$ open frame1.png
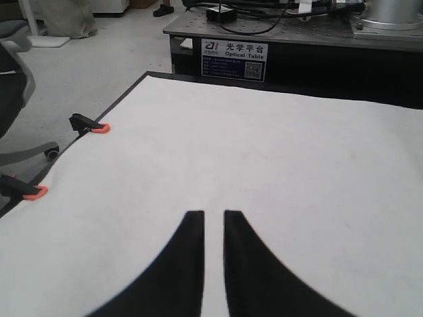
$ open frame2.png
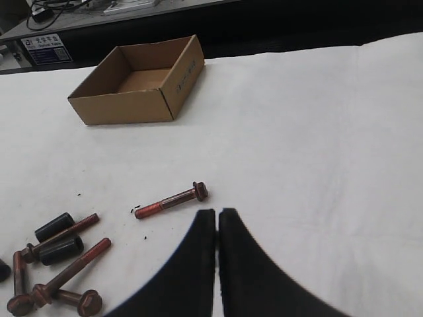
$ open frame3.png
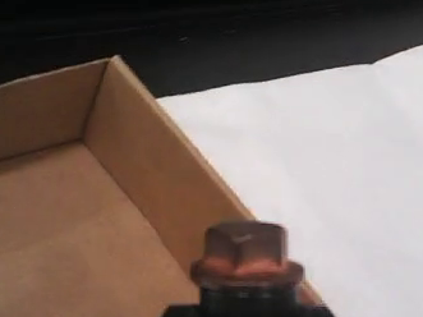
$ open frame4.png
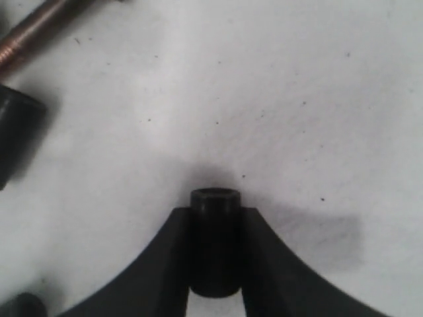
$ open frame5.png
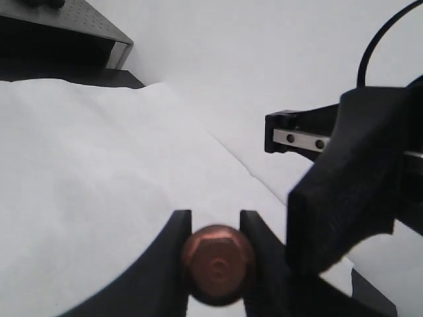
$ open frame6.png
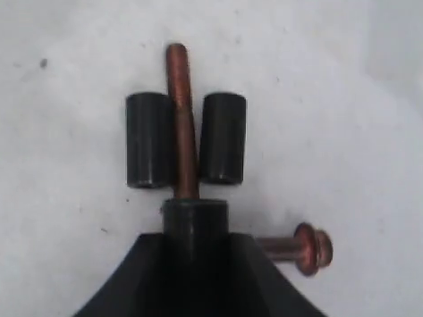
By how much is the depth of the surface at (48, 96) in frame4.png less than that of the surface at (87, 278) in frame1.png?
14.8 cm
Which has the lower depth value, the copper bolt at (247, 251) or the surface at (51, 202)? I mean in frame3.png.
the copper bolt at (247, 251)
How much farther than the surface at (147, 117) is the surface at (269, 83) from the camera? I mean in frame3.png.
12.4 cm
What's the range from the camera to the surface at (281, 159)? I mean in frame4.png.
11.9 cm
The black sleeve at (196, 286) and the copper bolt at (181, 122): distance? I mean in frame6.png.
7.5 cm
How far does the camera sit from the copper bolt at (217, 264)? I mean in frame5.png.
8.9 cm
